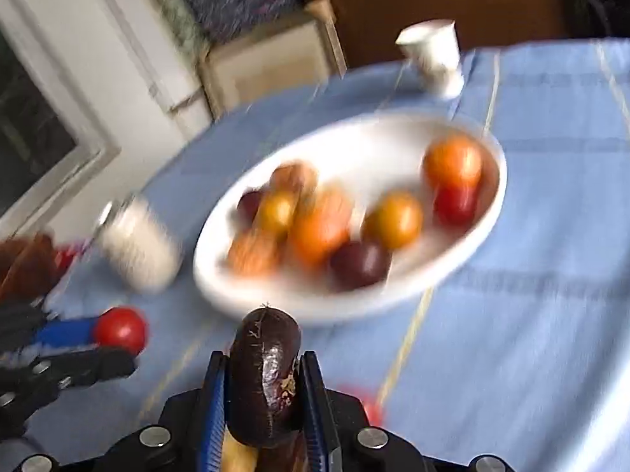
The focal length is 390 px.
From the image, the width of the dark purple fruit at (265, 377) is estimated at 20 mm.
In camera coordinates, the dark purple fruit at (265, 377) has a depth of 103 mm.
